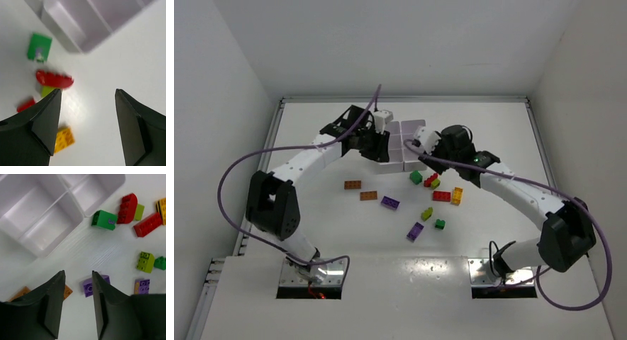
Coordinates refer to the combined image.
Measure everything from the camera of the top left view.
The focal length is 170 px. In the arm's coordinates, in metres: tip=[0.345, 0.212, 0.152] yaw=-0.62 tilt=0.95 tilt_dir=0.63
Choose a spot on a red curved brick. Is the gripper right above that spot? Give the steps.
Red curved brick: at (55, 78)
Going straight down, the gripper lands at: (57, 83)
Offset right in the picture ≈ -0.003 m
Offset up in the picture ≈ 0.006 m
Picture right, in the arm's axes = (cos(yaw), sin(yaw)) = (cos(-0.62), sin(-0.62)) = (0.814, -0.581)
Picture up, in the arm's axes = (-sin(yaw), cos(yaw)) = (0.581, 0.814)
Move = offset right × picture right + offset up × picture up = -0.003 × (0.814, -0.581) + 0.006 × (0.581, 0.814) = (0.001, 0.007) m
Target = tip + move = (0.345, 0.212) + (0.001, 0.007) = (0.346, 0.219) m
Length of the move = √(0.001² + 0.007²) = 0.007 m
Lined up (within 0.02 m)? 0.007 < 0.02, so yes
